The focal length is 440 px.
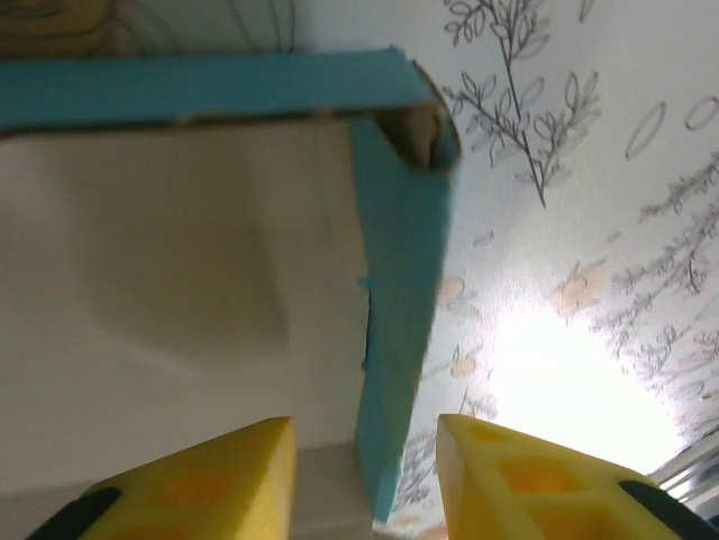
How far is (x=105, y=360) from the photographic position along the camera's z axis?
0.340 feet

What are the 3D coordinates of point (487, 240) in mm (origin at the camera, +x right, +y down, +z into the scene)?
(28, -7, 99)

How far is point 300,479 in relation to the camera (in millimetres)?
149

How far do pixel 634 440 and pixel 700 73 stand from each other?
187 millimetres

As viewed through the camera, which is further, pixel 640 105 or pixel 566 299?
pixel 566 299

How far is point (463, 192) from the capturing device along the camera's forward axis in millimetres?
88

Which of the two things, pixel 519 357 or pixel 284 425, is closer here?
pixel 284 425

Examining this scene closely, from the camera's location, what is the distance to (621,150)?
0.289 ft

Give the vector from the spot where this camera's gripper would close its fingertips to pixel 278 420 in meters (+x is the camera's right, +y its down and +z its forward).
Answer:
(-0.018, -0.006, -0.006)

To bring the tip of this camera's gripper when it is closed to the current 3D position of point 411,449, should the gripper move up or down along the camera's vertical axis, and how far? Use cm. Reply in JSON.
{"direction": "down", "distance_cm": 3.4}

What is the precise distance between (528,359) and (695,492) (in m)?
0.273

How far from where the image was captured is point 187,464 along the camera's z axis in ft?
0.233

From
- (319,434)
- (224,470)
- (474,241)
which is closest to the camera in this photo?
(224,470)

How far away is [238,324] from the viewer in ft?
0.339

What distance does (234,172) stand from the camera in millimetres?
76

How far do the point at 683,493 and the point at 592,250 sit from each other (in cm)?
29.6

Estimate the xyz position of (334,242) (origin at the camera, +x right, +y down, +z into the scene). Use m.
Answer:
(-0.006, -0.006, 0.091)

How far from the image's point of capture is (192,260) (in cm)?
8.8

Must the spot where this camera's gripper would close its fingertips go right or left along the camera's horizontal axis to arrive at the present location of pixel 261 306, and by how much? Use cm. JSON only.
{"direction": "left", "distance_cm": 2.4}

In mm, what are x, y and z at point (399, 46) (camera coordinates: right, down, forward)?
(6, -34, 67)

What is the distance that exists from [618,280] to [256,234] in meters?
0.096

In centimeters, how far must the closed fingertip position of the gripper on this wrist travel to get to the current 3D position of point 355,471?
6.7

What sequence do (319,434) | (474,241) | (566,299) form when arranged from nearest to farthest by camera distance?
1. (474,241)
2. (566,299)
3. (319,434)

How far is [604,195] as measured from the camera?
9.5cm

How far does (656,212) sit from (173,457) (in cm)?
11.4

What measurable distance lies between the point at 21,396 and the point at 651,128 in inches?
6.09

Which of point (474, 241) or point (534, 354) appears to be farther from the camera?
point (534, 354)
